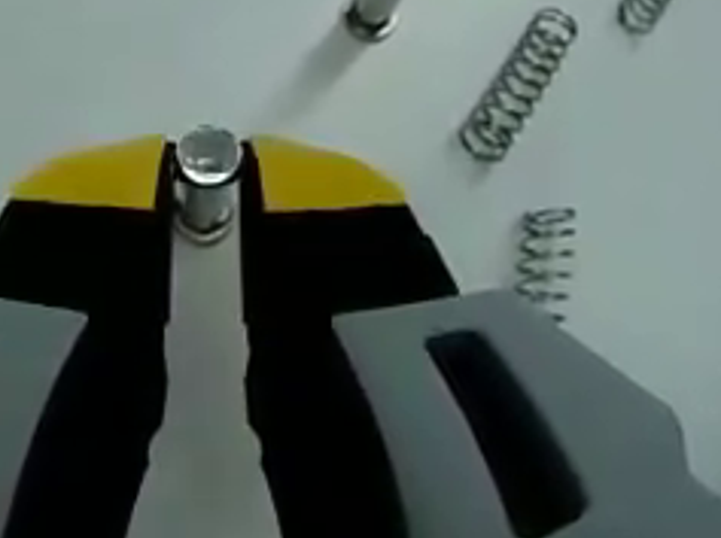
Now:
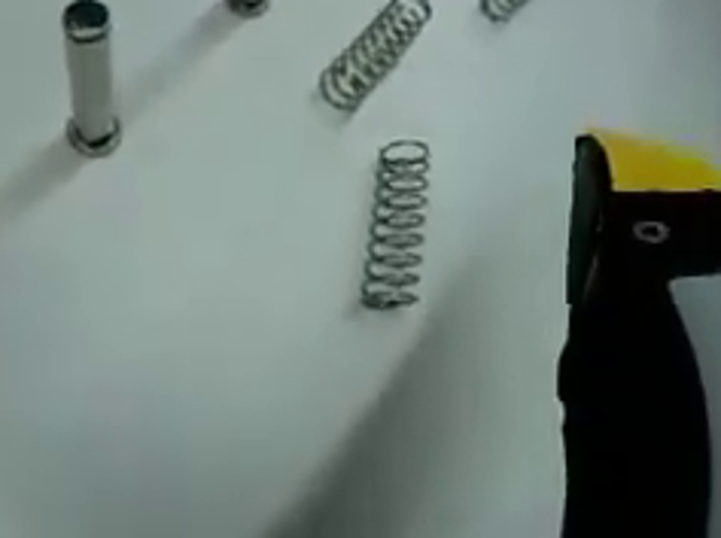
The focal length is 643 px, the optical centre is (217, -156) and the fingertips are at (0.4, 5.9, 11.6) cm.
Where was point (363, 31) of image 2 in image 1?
[504, 66]
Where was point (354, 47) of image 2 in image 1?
[496, 87]
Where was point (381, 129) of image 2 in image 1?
[522, 179]
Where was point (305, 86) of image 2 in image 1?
[441, 131]
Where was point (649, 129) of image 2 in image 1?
out of view
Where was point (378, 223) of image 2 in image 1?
[524, 299]
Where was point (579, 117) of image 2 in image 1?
out of view
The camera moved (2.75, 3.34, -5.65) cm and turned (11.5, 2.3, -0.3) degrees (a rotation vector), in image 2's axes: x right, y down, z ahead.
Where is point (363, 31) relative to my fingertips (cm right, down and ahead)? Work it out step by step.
Match in image 1: (504, 66)
Lens distortion: too large to triangulate
Depth by eye ≈ 20.7 cm
Right of the camera ≈ 5.0 cm
Down from the camera ≈ 6.3 cm
Offset = (right, down, depth) - fingertips = (5.0, 6.3, 20.7) - (0.4, 5.9, 11.6) = (4.6, 0.4, 9.1) cm
Between the fingers? no
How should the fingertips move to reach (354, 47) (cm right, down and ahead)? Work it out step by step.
Match in image 1: (496, 87)
Lens distortion: too large to triangulate
Depth by eye ≈ 20.2 cm
Right of the camera ≈ 4.5 cm
Down from the camera ≈ 6.7 cm
Offset = (right, down, depth) - fingertips = (4.5, 6.7, 20.2) - (0.4, 5.9, 11.6) = (4.1, 0.8, 8.6) cm
Between the fingers? no
